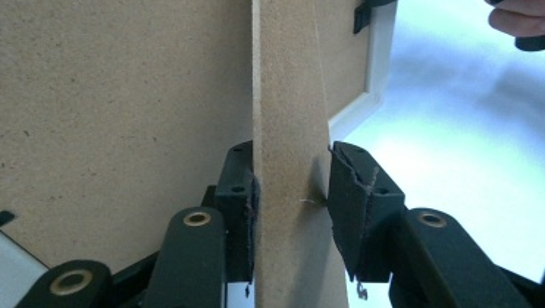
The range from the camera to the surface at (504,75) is 30 cm.
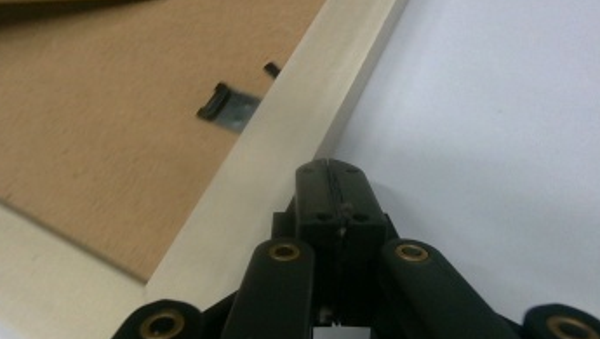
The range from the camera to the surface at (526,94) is 13 cm.
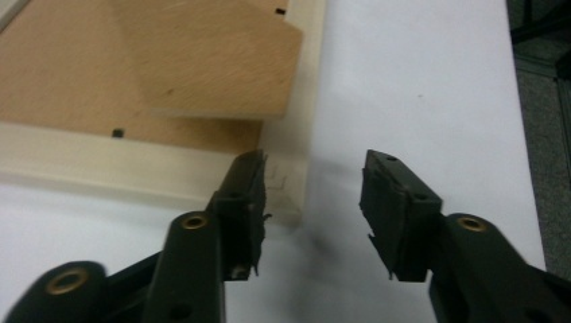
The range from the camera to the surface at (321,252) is 13 cm.
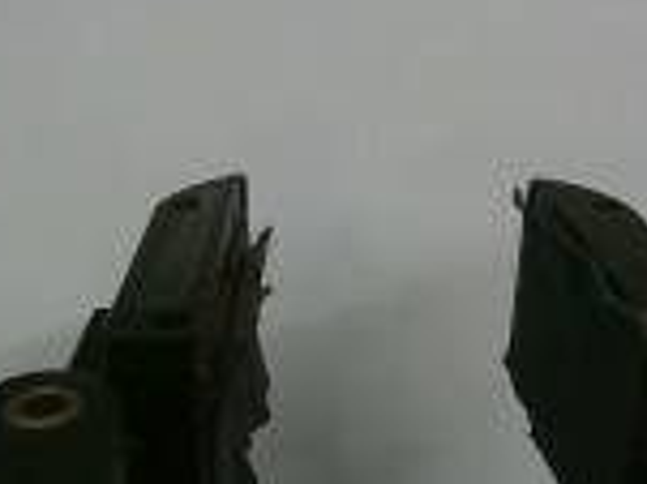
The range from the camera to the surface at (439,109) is 17 cm.
